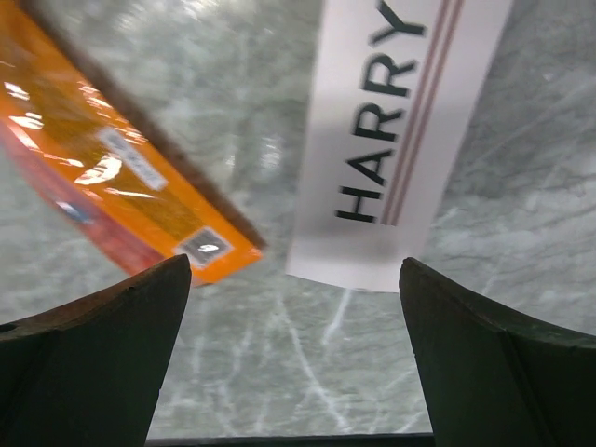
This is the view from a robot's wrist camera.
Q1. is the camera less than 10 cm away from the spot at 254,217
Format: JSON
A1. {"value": false}

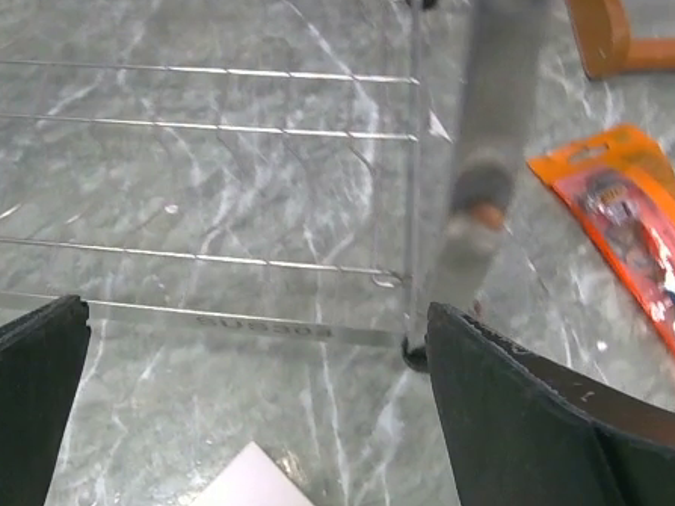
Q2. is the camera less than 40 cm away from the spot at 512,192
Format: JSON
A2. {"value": true}

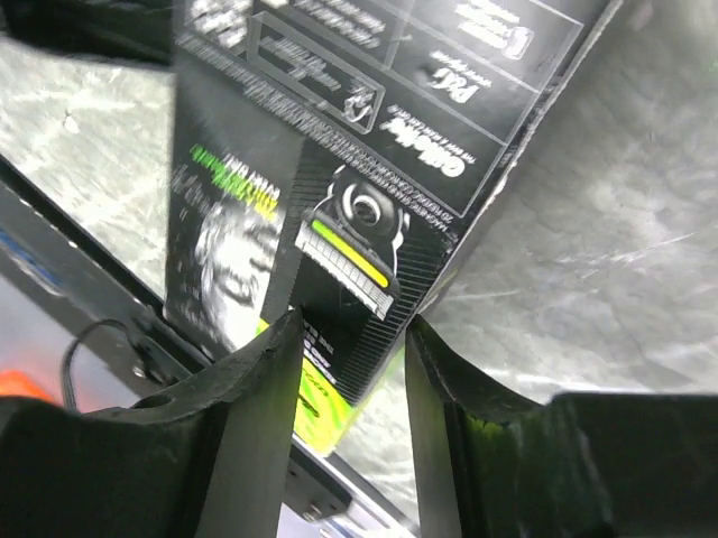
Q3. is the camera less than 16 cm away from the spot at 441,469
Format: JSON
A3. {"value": true}

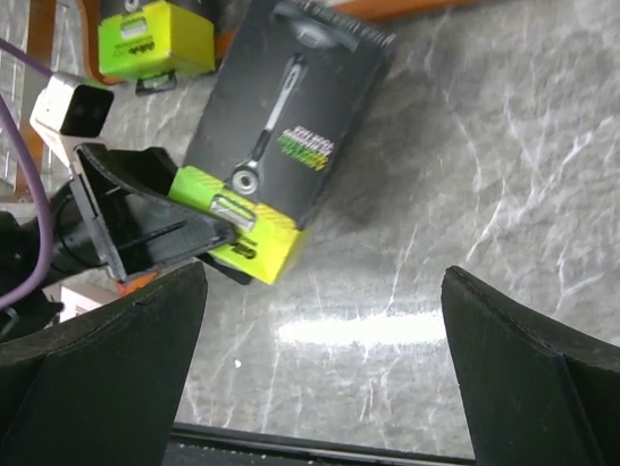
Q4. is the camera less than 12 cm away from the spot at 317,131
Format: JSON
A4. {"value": false}

